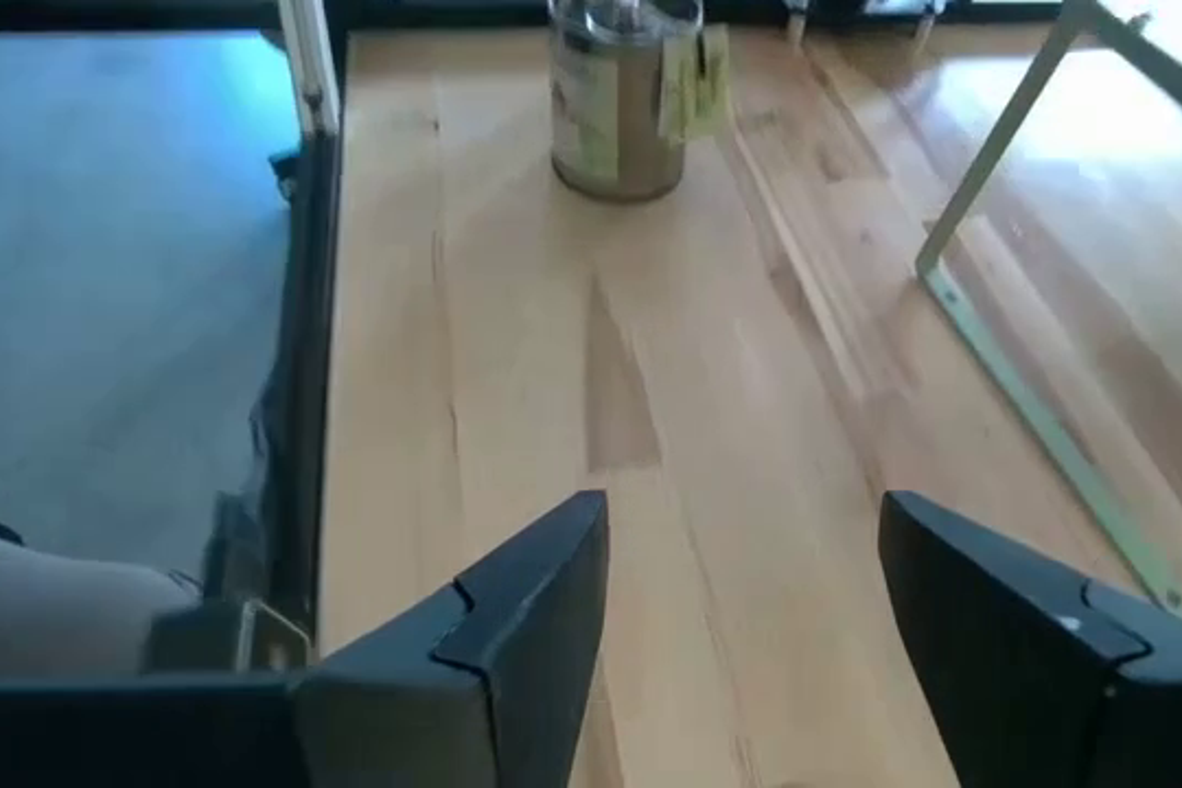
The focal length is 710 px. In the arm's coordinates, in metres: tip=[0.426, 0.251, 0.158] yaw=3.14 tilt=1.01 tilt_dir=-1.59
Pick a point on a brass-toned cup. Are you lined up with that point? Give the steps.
Brass-toned cup: pixel (622, 99)
Spot straight below the gripper: (706, 743)
Error right in the picture ≈ -0.041 m
Error up in the picture ≈ 0.271 m
Picture right, in the arm's axes = (cos(yaw), sin(yaw)) = (cos(3.14), sin(3.14)) = (-1.000, 0.002)
Picture up, in the arm's axes = (-sin(yaw), cos(yaw)) = (-0.002, -1.000)
Move = error right * picture right + error up * picture up = -0.041 * (-1.000, 0.002) + 0.271 * (-0.002, -1.000) = (0.040, -0.271) m
Target = tip + move = (0.426, 0.251) + (0.040, -0.271) = (0.466, -0.020) m
Length of the move = sqrt(0.040^2 + (-0.271)^2) = 0.274 m
Lined up (within 0.02 m)? 0.274 >= 0.02, so no
